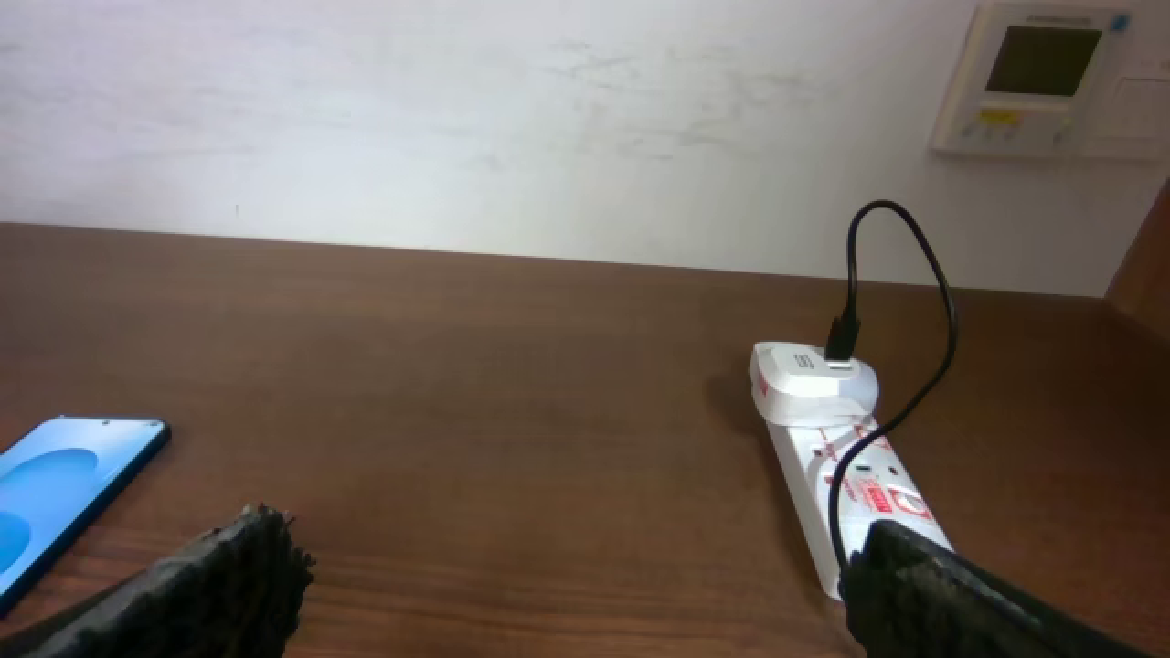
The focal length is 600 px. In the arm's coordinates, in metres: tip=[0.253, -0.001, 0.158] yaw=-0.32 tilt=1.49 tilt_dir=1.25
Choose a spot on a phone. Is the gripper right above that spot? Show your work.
Phone: pixel (75, 459)
Going straight down, the gripper lands: below the image
Offset right in the image ≈ -0.268 m
Offset up in the image ≈ 0.176 m
Image right, in the arm's axes = (cos(yaw), sin(yaw)) = (cos(-0.32), sin(-0.32)) = (0.949, -0.315)
Image up, in the arm's axes = (-sin(yaw), cos(yaw)) = (0.315, 0.949)
Move = offset right × image right + offset up × image up = -0.268 × (0.949, -0.315) + 0.176 × (0.315, 0.949) = (-0.199, 0.251) m
Goal = tip + move = (0.253, -0.001) + (-0.199, 0.251) = (0.054, 0.250) m
Distance to move = √((-0.199)² + 0.251²) = 0.320 m
Lined up (within 0.02 m)? 0.320 ≥ 0.02, so no
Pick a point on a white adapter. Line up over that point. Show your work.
White adapter: pixel (814, 395)
Going straight down, the gripper lands: below the image
Offset right in the image ≈ 0.141 m
Offset up in the image ≈ 0.219 m
Image right, in the arm's axes = (cos(yaw), sin(yaw)) = (cos(-0.32), sin(-0.32)) = (0.949, -0.315)
Image up, in the arm's axes = (-sin(yaw), cos(yaw)) = (0.315, 0.949)
Move = offset right × image right + offset up × image up = 0.141 × (0.949, -0.315) + 0.219 × (0.315, 0.949) = (0.203, 0.163) m
Goal = tip + move = (0.253, -0.001) + (0.203, 0.163) = (0.456, 0.162) m
Distance to move = √(0.203² + 0.163²) = 0.260 m
Lined up already (within 0.02 m)? 0.260 ≥ 0.02, so no
